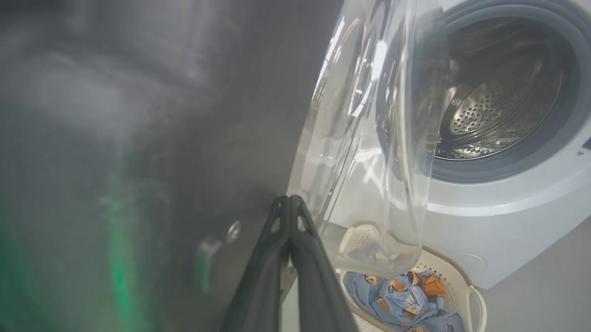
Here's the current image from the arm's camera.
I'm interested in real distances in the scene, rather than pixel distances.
Point (423, 312) and point (507, 141) are 15.0 in apart.
The real-world distance between point (524, 172) and point (455, 86) is approximately 8.3 in.
The estimated distance from point (435, 245) to point (466, 311) is 5.9 in.
